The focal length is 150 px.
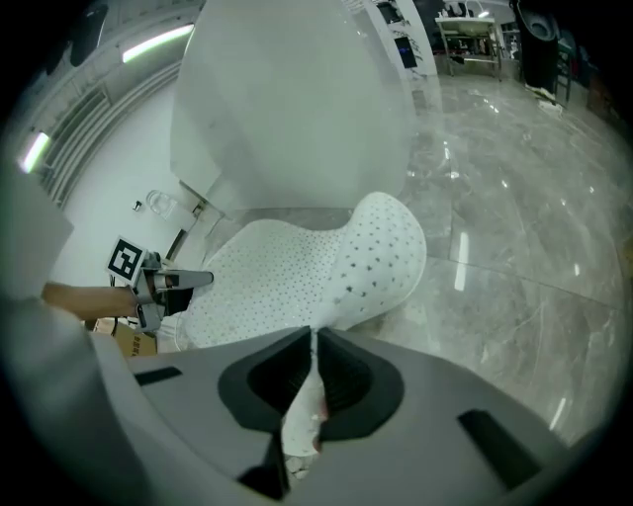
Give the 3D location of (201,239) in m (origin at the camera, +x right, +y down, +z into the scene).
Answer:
(-1.111, -0.143, 1.195)

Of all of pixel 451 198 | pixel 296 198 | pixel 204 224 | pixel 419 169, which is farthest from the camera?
pixel 204 224

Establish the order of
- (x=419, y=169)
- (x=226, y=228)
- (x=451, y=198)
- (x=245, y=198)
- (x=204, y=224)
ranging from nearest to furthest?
(x=451, y=198), (x=419, y=169), (x=245, y=198), (x=226, y=228), (x=204, y=224)

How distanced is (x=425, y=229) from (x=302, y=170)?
0.335 metres

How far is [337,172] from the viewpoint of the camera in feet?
1.056

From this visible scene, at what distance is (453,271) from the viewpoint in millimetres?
220

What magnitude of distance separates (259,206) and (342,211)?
486 mm

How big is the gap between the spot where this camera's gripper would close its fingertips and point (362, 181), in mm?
326

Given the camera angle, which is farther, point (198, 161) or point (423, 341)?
point (198, 161)

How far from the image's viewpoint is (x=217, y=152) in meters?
0.411

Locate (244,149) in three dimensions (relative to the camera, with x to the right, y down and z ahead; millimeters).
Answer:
(-217, -310, 359)

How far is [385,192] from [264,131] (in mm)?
324

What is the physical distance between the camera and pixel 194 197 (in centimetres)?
231.3

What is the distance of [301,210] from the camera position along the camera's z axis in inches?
21.31

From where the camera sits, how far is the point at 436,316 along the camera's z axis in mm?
205

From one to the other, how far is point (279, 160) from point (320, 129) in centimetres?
16.6

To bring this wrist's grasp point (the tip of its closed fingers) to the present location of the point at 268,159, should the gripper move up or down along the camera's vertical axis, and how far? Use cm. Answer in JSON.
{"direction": "up", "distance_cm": 32.3}

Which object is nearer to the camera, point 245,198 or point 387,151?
point 387,151

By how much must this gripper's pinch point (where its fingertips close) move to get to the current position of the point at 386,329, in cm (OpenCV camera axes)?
(12.8, 8.1, 13.1)

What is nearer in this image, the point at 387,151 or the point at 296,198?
the point at 387,151

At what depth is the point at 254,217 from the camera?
727 millimetres

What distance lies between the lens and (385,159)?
264mm

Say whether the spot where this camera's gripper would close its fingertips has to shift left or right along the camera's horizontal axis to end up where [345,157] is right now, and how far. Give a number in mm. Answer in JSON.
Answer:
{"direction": "right", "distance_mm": 63}

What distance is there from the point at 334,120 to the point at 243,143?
0.921ft

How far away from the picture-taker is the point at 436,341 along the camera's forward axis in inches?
7.37

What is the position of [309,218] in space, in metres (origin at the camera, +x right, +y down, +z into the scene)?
(-0.033, -0.121, 0.494)

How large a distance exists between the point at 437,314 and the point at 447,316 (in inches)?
0.70
